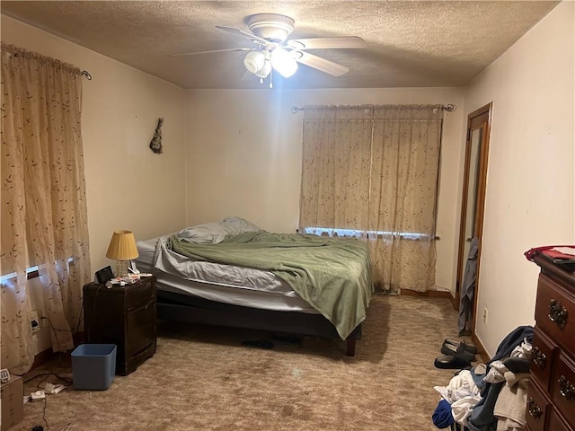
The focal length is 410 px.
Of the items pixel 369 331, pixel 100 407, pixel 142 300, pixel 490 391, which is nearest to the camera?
pixel 490 391

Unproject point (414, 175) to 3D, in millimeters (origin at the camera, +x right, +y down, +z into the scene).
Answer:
(1431, -450, 4598)

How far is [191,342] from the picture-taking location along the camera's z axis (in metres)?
3.42

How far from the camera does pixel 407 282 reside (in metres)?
4.78

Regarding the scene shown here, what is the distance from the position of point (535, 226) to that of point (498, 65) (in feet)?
4.90

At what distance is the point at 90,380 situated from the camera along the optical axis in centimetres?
265

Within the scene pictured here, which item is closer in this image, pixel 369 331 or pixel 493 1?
pixel 493 1

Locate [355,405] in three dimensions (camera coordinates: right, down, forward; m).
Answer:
(0.42, 1.18, 2.54)

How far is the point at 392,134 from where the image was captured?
4.58m

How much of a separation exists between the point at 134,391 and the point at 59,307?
88 cm

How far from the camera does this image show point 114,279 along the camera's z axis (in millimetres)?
2928

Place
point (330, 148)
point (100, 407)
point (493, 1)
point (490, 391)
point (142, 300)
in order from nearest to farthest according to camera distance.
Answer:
point (490, 391) → point (493, 1) → point (100, 407) → point (142, 300) → point (330, 148)

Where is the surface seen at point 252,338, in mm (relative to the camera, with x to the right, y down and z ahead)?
(-303, 1056, 3492)

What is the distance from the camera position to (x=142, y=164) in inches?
164

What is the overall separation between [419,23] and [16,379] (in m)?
3.08

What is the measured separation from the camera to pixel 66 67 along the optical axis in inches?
118

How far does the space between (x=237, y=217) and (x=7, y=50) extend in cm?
275

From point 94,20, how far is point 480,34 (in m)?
2.46

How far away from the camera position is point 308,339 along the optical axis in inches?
134

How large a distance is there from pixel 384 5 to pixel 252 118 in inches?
117

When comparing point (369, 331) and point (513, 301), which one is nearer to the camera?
point (513, 301)

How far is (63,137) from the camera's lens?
2984 mm

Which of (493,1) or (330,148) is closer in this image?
(493,1)
